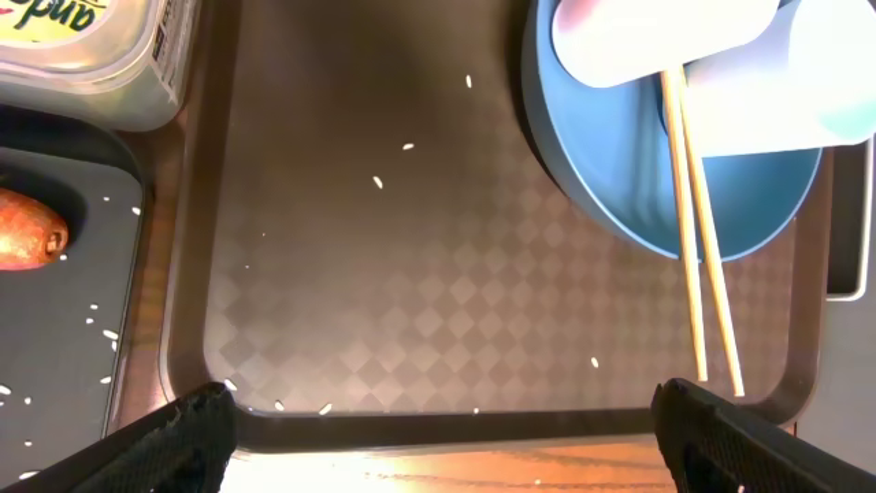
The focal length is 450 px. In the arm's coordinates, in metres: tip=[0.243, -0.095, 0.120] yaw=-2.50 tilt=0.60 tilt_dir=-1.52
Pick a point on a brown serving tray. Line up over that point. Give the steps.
Brown serving tray: at (403, 289)
Where the gripper would land: (343, 324)
Offset right in the image ≈ 0.028 m
Offset up in the image ≈ 0.016 m
Image right, in the arm's axes = (cos(yaw), sin(yaw)) = (cos(-2.50), sin(-2.50)) = (-0.801, -0.598)
Image up, in the arm's axes = (-sin(yaw), cos(yaw)) = (0.598, -0.801)
Move = offset right * image right + offset up * image up = 0.028 * (-0.801, -0.598) + 0.016 * (0.598, -0.801) = (-0.013, -0.030) m
New position = tip + move = (0.243, -0.095) + (-0.013, -0.030) = (0.230, -0.125) m
Distance to move = sqrt((-0.013)^2 + (-0.030)^2) = 0.033 m
Lined up before the move (within 0.02 m)? 0.033 >= 0.02, so no
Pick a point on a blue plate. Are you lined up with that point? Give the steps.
Blue plate: at (597, 125)
Where the gripper would land: (343, 324)
Offset right in the image ≈ 0.145 m
Offset up in the image ≈ 0.112 m
Image right, in the arm's axes = (cos(yaw), sin(yaw)) = (cos(-2.50), sin(-2.50)) = (-0.801, -0.598)
Image up, in the arm's axes = (-sin(yaw), cos(yaw)) = (0.598, -0.801)
Move = offset right * image right + offset up * image up = 0.145 * (-0.801, -0.598) + 0.112 * (0.598, -0.801) = (-0.049, -0.176) m
New position = tip + move = (0.243, -0.095) + (-0.049, -0.176) = (0.194, -0.271) m
Distance to move = sqrt((-0.049)^2 + (-0.176)^2) = 0.183 m
Lined up (within 0.02 m)? 0.183 >= 0.02, so no
